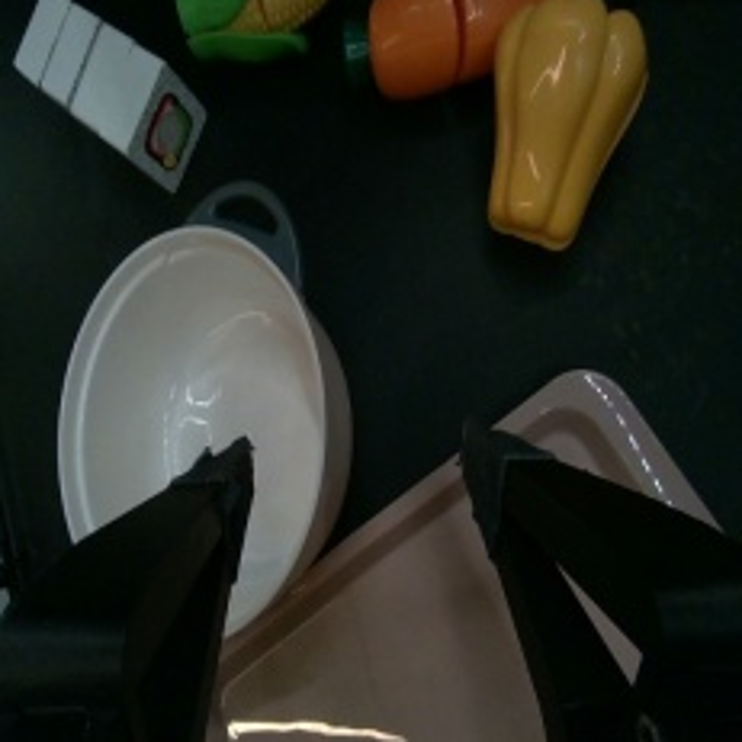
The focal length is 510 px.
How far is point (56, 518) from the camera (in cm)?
26.5
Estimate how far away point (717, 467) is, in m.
0.174
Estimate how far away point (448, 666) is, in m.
0.200
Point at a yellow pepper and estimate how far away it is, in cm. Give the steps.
Location: (573, 75)
Endpoints: (499, 118), (628, 124)
Size in the image = sqrt((628 - 499)^2 + (124 - 118)^2) = 129 px
Physical size ≈ 4.2 cm
Distance = focal length * physical size / size in the image = 510 * 4.2 / 129 = 16.6 cm
